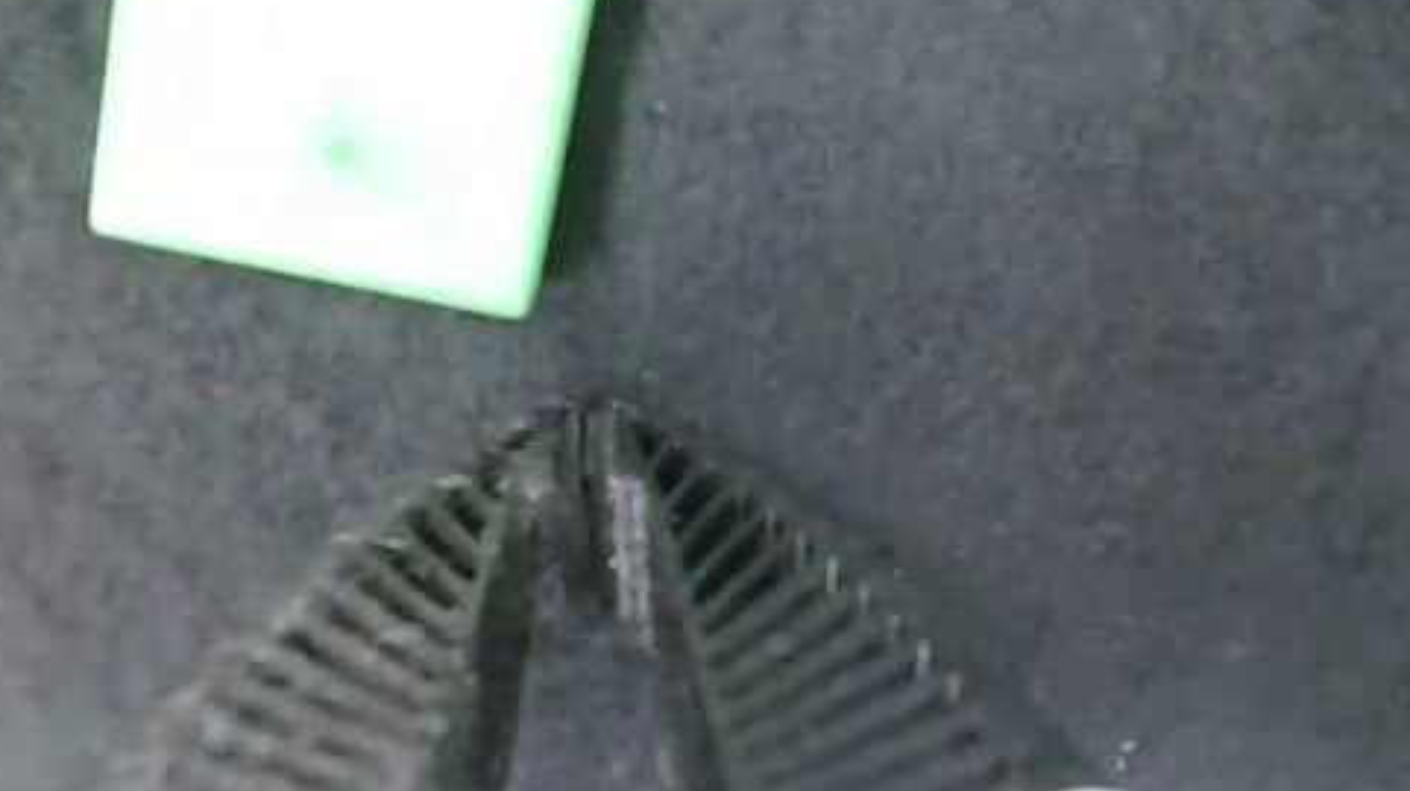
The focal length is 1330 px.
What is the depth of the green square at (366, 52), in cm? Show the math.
Actual size ~ 3.6 cm
Edges: (113, 1), (575, 95)
Size in the image = sqrt((575 - 113)**2 + (95 - 1)**2) = 471 px
Distance = focal length * actual size / size in the image = 1330 * 3.6 / 471 = 10.2 cm
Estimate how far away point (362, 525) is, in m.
0.122
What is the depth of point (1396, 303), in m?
0.119
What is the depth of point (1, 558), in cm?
12.4
